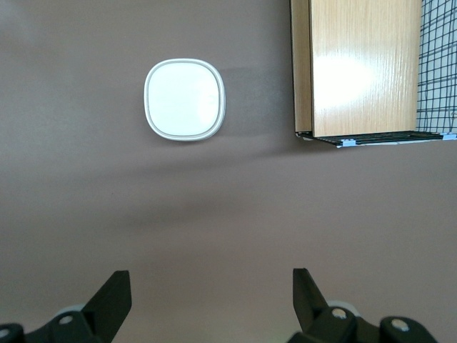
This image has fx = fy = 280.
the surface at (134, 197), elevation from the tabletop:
0.0 centimetres
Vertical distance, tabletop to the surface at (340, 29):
16.3 centimetres
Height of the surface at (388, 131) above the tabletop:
16.3 centimetres
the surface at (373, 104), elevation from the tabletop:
16.3 centimetres
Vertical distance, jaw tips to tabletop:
45.0 centimetres
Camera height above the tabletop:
59.3 centimetres
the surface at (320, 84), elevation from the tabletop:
16.2 centimetres
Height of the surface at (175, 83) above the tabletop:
13.7 centimetres
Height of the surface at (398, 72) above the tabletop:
16.3 centimetres
